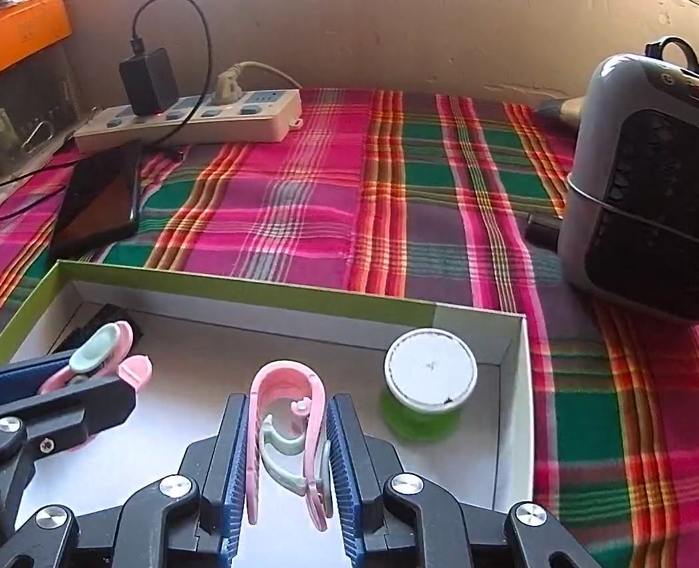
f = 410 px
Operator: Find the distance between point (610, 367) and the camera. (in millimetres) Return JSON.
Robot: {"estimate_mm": 176}
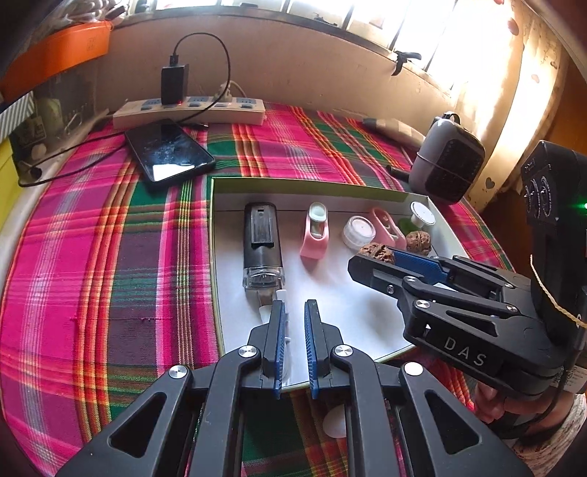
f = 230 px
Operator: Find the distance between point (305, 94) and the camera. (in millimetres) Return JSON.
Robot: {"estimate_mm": 434}
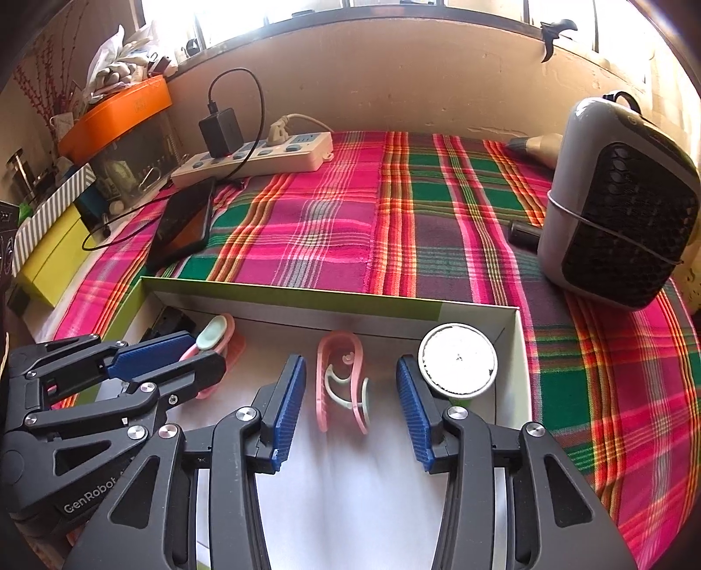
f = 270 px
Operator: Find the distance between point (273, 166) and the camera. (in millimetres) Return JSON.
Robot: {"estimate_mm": 291}
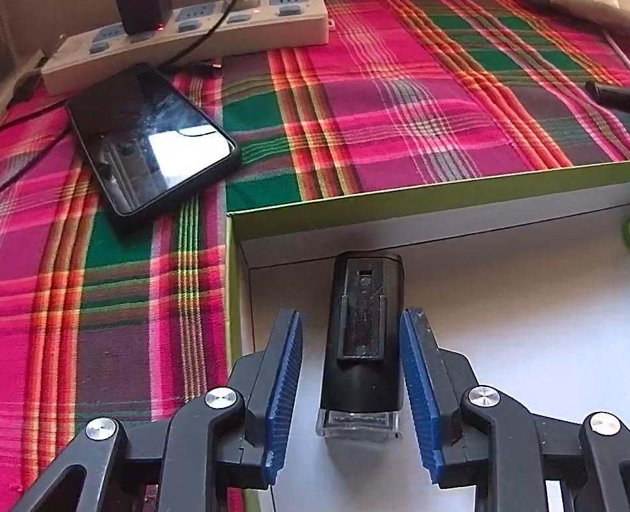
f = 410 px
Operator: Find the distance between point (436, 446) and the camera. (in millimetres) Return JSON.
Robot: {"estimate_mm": 72}
